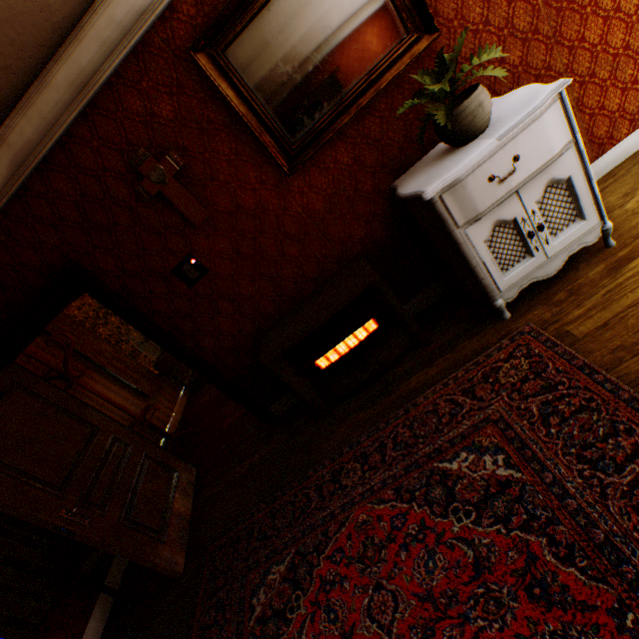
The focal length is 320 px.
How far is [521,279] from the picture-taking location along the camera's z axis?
2.30m

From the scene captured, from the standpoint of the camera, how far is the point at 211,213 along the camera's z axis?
2576mm

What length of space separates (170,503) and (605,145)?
5.27 m

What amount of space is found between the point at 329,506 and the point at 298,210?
7.54ft

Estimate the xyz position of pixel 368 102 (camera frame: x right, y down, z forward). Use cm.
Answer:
(36, -156, 230)

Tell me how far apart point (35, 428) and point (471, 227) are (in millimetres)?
3875

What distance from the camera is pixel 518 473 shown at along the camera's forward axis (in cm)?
168

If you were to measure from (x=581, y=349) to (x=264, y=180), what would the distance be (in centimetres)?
246

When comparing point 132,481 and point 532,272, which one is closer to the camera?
point 532,272

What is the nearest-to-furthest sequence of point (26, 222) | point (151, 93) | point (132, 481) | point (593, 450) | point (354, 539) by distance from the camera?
1. point (593, 450)
2. point (354, 539)
3. point (151, 93)
4. point (26, 222)
5. point (132, 481)

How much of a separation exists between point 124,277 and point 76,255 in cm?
37

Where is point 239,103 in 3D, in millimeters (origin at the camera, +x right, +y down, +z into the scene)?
(-563, -1514, 2238)

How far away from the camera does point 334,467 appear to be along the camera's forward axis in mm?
2535

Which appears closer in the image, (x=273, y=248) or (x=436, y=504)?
(x=436, y=504)

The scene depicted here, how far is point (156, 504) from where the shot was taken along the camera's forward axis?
3.19 m

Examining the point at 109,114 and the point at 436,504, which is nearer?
the point at 436,504

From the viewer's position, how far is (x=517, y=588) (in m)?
1.39

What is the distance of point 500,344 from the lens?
7.59 ft

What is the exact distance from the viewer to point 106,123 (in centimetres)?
223

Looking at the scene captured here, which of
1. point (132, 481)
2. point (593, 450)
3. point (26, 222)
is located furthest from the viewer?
point (132, 481)

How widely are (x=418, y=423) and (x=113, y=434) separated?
3.15m

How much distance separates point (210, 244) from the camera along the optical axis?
269cm

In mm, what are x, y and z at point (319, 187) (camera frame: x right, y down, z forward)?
(4, -1070, 2584)
